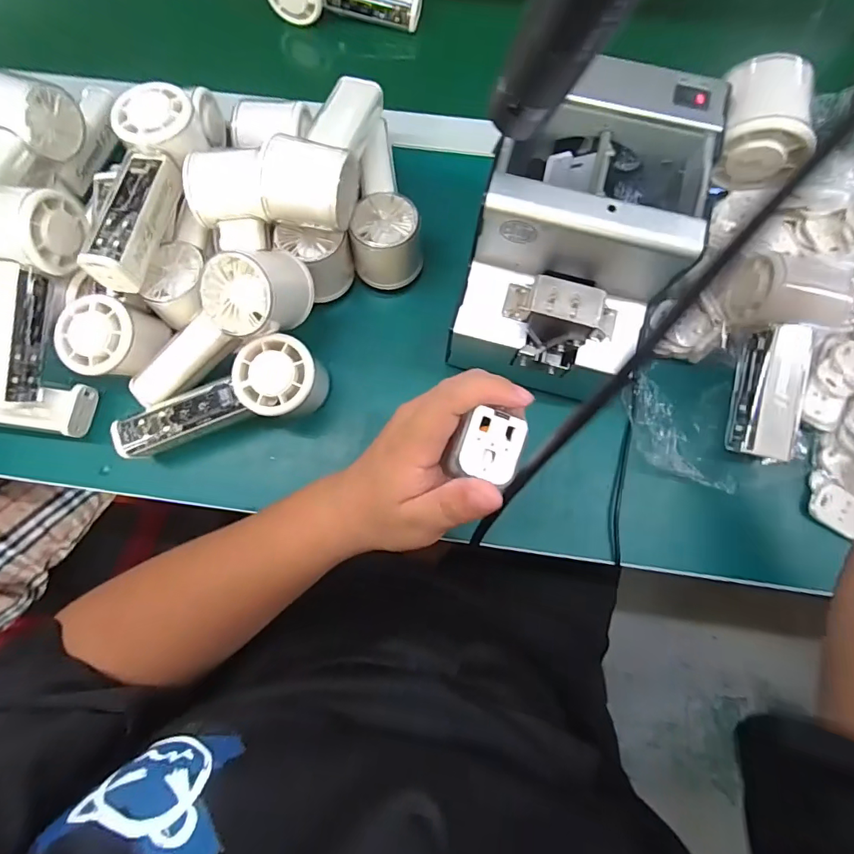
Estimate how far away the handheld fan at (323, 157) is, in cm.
36.4
